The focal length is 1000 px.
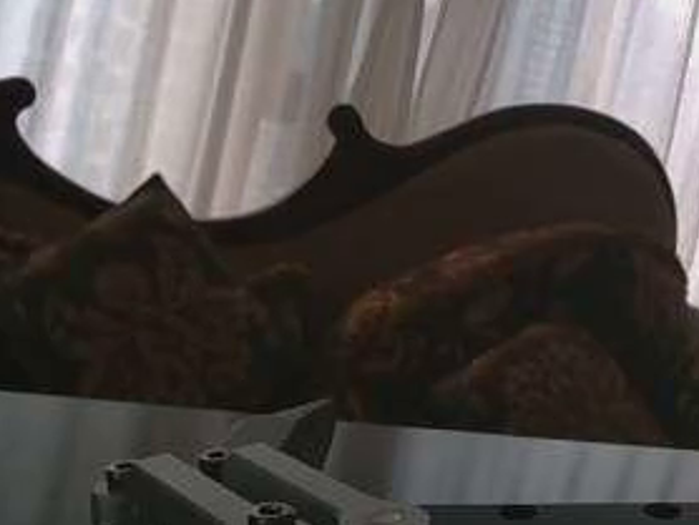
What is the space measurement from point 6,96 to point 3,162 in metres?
0.10

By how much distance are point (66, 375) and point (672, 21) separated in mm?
1999

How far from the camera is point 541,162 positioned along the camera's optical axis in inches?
75.95

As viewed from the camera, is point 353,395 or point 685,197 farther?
point 685,197

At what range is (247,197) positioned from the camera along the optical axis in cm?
242.8

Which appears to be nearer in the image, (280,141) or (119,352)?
(119,352)

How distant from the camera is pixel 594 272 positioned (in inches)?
68.62

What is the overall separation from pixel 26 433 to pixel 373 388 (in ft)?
3.69

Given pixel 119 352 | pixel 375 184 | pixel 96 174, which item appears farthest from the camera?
pixel 96 174

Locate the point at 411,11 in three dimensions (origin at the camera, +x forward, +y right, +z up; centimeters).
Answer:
(241.5, 15.2, 62.0)

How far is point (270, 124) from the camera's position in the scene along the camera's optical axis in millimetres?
2412

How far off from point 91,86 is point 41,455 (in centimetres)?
189.9

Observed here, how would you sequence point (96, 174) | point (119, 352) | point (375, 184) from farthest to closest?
point (96, 174) → point (375, 184) → point (119, 352)

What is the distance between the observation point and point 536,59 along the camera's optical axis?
2.58m

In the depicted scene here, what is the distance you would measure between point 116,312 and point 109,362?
7.1 centimetres

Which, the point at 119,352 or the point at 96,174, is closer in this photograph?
the point at 119,352

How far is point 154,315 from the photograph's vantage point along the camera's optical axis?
4.714 feet

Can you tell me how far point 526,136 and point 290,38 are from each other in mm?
719

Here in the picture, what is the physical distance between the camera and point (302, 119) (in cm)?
243.1

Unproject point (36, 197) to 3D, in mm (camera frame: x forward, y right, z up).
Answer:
(1696, -495, 109)

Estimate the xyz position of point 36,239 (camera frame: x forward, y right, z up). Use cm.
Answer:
(148.8, -43.3, 3.6)

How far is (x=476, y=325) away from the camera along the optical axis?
5.520 feet

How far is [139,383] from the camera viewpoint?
139.7cm
